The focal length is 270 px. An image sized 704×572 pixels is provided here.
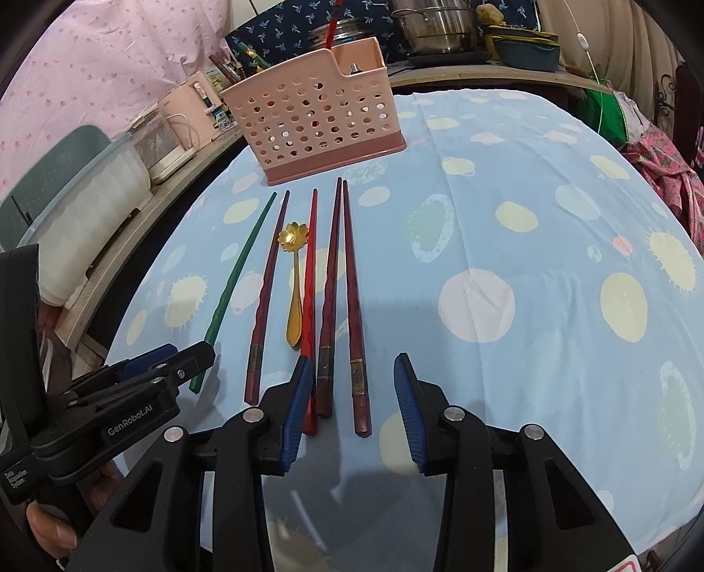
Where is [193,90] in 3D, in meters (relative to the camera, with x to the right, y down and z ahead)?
(-0.493, -0.630, 0.547)

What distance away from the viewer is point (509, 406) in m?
0.106

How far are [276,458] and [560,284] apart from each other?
0.170 meters

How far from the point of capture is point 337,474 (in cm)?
11.1

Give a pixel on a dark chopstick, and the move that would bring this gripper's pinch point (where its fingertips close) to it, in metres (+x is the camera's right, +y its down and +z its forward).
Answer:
(353,308), offset (-0.001, -0.029, 0.038)

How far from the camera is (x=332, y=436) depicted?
4.89 inches

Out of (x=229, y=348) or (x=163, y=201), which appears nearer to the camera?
(x=229, y=348)

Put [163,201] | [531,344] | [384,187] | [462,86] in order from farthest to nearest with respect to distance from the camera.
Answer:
[462,86], [163,201], [384,187], [531,344]

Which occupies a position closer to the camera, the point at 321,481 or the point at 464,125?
the point at 321,481

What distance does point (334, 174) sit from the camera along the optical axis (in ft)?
0.953

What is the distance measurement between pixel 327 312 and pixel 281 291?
0.158 ft

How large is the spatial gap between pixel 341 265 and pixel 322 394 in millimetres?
94

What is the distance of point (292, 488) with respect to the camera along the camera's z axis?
111 mm

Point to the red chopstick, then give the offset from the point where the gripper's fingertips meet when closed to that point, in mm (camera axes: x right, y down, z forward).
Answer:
[310,299], offset (-30, -34, 52)

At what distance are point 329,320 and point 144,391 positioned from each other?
11.3 cm

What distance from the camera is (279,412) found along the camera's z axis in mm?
79

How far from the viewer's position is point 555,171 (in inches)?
7.47

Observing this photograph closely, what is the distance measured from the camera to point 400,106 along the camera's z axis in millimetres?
415

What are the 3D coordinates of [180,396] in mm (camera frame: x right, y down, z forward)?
(-132, 76, 167)
